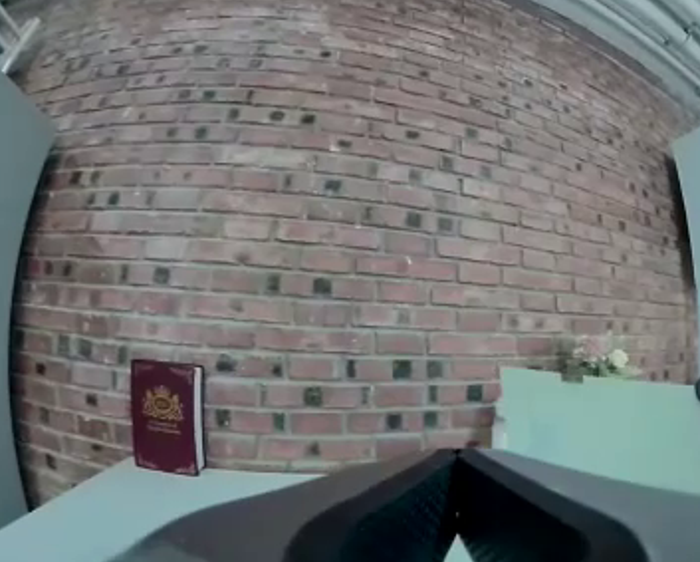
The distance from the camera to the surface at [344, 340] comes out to 65 cm.
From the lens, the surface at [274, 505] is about 7 cm away.
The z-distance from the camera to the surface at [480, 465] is 8 cm.
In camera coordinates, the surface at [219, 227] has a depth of 69 cm.
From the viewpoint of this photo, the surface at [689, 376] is 62 cm away.
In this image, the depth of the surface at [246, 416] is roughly 62 cm.
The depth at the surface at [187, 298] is 66 cm.
